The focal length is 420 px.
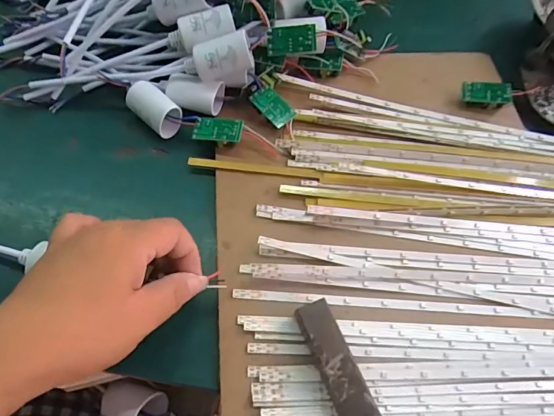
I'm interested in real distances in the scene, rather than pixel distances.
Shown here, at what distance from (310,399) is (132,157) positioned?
221 mm

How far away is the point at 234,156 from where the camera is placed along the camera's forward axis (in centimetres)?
33.2

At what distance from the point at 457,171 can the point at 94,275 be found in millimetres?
276

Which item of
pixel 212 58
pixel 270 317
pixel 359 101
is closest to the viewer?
pixel 270 317

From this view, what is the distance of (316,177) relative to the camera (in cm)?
32.6

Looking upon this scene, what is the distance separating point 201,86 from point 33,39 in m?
0.169

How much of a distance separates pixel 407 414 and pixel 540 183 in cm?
20.9

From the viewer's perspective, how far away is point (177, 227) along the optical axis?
241 mm

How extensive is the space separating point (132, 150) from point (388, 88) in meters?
0.231

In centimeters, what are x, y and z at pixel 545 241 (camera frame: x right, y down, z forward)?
(19.6, 2.5, 32.4)

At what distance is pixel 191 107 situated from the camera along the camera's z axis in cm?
33.4

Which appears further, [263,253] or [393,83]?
[393,83]

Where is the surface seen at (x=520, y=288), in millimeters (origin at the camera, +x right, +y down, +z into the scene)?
(167, 56, 302)

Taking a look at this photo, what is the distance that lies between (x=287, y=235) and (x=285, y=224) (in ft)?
0.036

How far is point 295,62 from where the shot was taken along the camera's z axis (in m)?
0.380

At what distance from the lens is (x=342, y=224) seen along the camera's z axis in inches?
12.22

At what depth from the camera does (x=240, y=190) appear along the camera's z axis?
0.318m

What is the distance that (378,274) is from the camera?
0.291 metres

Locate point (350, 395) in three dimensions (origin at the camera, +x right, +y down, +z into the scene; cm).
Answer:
(4.2, 10.7, 24.4)

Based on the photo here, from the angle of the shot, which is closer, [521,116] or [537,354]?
[537,354]

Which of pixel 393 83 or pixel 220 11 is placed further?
pixel 393 83

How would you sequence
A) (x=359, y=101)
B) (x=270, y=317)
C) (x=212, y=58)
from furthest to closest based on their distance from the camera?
1. (x=359, y=101)
2. (x=212, y=58)
3. (x=270, y=317)

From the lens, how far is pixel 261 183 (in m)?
0.322
